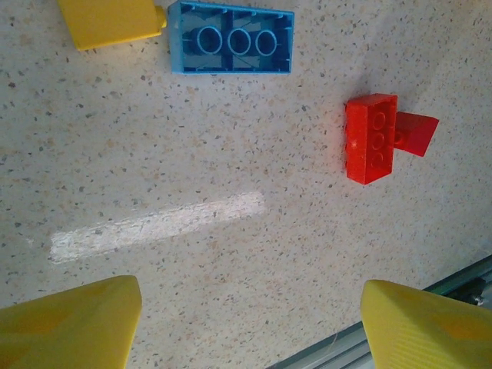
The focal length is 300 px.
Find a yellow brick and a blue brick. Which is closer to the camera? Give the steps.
Yellow brick: pixel (108, 19), depth ≈ 12.9 cm
Blue brick: pixel (231, 37), depth ≈ 15.2 cm
Compare the depths: 12.9 < 15.2
Answer: yellow brick
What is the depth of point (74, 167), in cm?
15.7
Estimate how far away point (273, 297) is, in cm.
26.7
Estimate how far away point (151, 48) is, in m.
0.154
